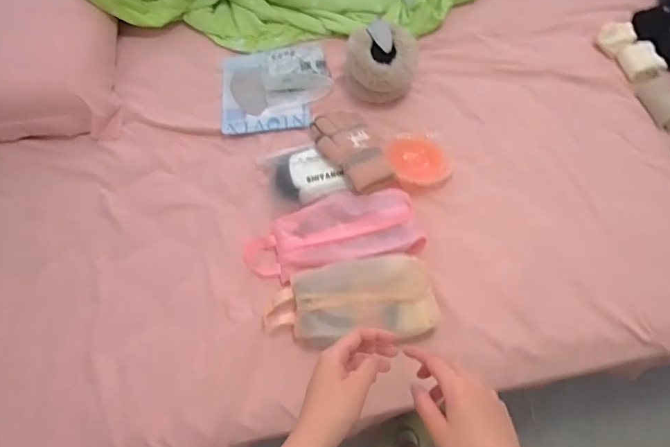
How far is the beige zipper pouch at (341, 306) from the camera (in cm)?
77.0
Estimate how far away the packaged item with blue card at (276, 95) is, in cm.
99.9
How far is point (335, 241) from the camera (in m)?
0.804
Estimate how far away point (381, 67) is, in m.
0.889
